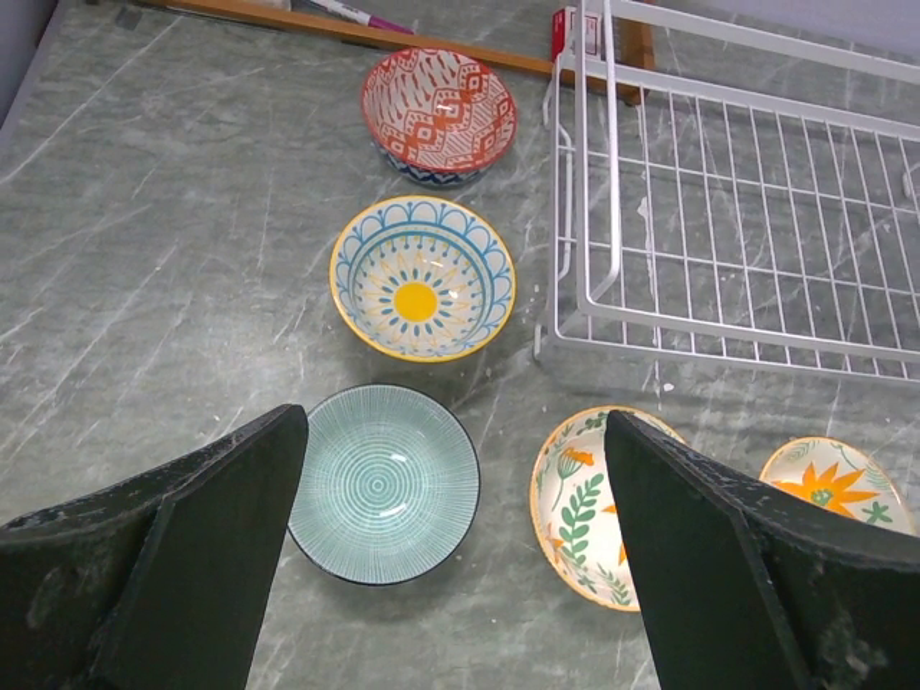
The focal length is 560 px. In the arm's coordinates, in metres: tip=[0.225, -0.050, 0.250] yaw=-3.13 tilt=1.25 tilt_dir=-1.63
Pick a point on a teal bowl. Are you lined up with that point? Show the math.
Teal bowl: pixel (388, 492)
Going straight down, the gripper lands at: (391, 504)
Offset right in the picture ~ -0.002 m
Offset up in the picture ~ 0.008 m
Picture right, in the arm's axes = (cos(yaw), sin(yaw)) = (cos(-3.13), sin(-3.13)) = (-1.000, -0.012)
Picture up, in the arm's axes = (-sin(yaw), cos(yaw)) = (0.012, -1.000)
Move = offset right * picture right + offset up * picture up = -0.002 * (-1.000, -0.012) + 0.008 * (0.012, -1.000) = (0.002, -0.008) m
Target = tip + move = (0.225, -0.050) + (0.002, -0.008) = (0.227, -0.058) m
Distance to move = sqrt(0.002**2 + (-0.008)**2) = 0.008 m
Lined up (within 0.02 m)? 0.008 < 0.02, so yes
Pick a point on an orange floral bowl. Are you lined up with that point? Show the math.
Orange floral bowl: pixel (822, 470)
Going straight down, the gripper lands at: (391, 504)
Offset right in the picture ~ 0.309 m
Offset up in the picture ~ 0.029 m
Picture right, in the arm's axes = (cos(yaw), sin(yaw)) = (cos(-3.13), sin(-3.13)) = (-1.000, -0.012)
Picture up, in the arm's axes = (-sin(yaw), cos(yaw)) = (0.012, -1.000)
Move = offset right * picture right + offset up * picture up = 0.309 * (-1.000, -0.012) + 0.029 * (0.012, -1.000) = (-0.309, -0.033) m
Target = tip + move = (0.225, -0.050) + (-0.309, -0.033) = (-0.084, -0.083) m
Distance to move = sqrt((-0.309)**2 + (-0.033)**2) = 0.311 m
Lined up (within 0.02 m)? 0.311 >= 0.02, so no
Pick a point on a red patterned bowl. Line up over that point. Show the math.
Red patterned bowl: pixel (439, 111)
Going straight down, the gripper lands at: (391, 504)
Offset right in the picture ~ 0.023 m
Offset up in the picture ~ 0.317 m
Picture right, in the arm's axes = (cos(yaw), sin(yaw)) = (cos(-3.13), sin(-3.13)) = (-1.000, -0.012)
Picture up, in the arm's axes = (-sin(yaw), cos(yaw)) = (0.012, -1.000)
Move = offset right * picture right + offset up * picture up = 0.023 * (-1.000, -0.012) + 0.317 * (0.012, -1.000) = (-0.019, -0.317) m
Target = tip + move = (0.225, -0.050) + (-0.019, -0.317) = (0.206, -0.367) m
Distance to move = sqrt((-0.019)**2 + (-0.317)**2) = 0.318 m
Lined up before moving (within 0.02 m)? 0.318 >= 0.02, so no
